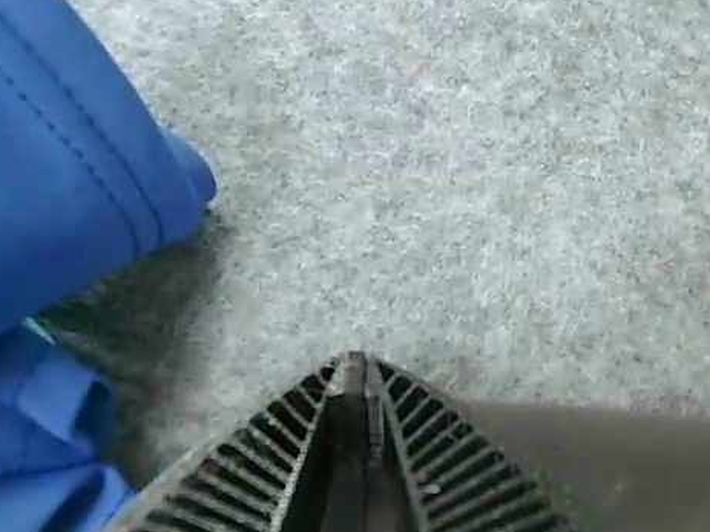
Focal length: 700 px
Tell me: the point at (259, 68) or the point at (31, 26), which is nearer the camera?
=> point at (31, 26)
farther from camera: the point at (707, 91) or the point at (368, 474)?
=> point at (707, 91)
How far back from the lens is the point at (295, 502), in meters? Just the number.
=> 0.097
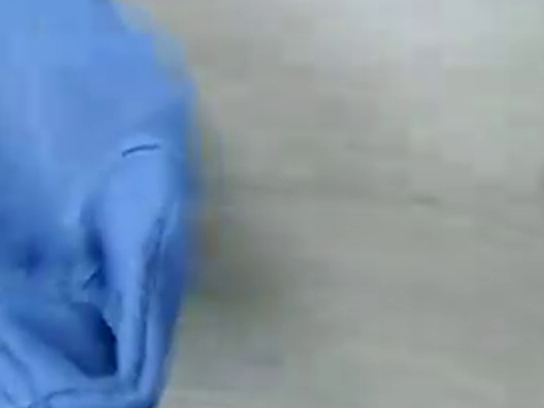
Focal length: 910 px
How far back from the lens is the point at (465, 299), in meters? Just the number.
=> 0.235
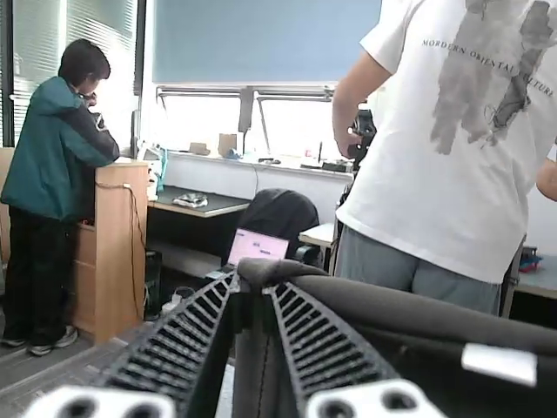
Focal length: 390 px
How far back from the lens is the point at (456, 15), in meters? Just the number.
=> 0.683
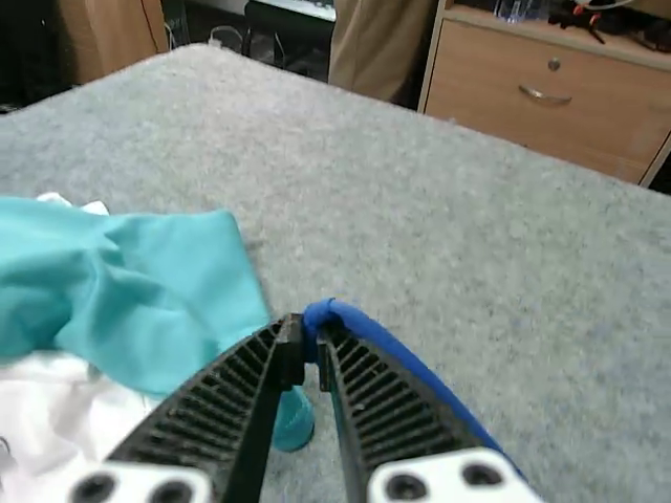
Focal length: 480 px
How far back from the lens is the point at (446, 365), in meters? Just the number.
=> 0.256
